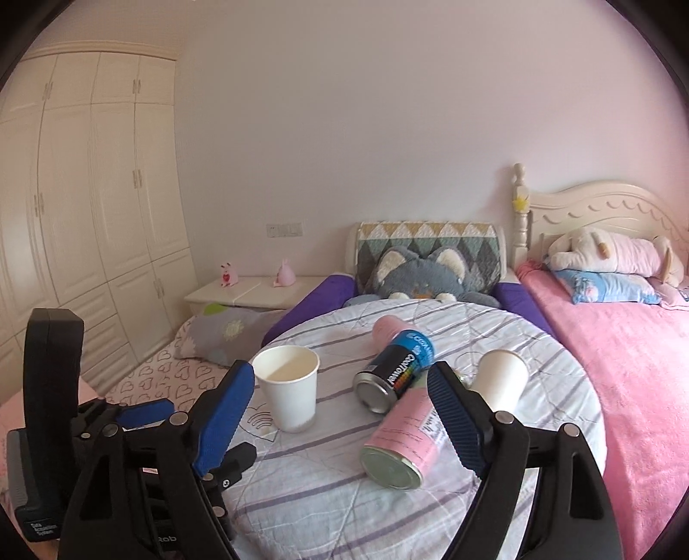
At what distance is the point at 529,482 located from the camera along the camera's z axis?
0.161 m

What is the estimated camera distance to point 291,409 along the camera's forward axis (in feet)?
0.876

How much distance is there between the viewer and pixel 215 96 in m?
1.338

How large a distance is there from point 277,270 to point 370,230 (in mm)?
726

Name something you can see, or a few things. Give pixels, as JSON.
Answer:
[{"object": "pink bed", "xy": [625, 345]}]

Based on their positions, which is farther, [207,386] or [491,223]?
[491,223]

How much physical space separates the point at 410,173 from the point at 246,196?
3.353 feet

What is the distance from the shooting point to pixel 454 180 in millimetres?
1138

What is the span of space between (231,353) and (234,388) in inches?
45.21

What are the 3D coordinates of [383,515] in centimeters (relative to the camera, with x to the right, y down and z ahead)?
(4.0, 19.7, 17.6)

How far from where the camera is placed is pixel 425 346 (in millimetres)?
341

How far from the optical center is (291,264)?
1.647m

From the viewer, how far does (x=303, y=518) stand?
17.9 cm

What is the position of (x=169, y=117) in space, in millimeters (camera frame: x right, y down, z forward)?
(-1372, -1441, 1457)

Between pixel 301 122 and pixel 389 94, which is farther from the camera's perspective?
pixel 301 122

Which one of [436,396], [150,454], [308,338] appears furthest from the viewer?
[308,338]

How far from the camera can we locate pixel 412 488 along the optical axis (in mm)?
188

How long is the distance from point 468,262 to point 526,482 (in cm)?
102.2
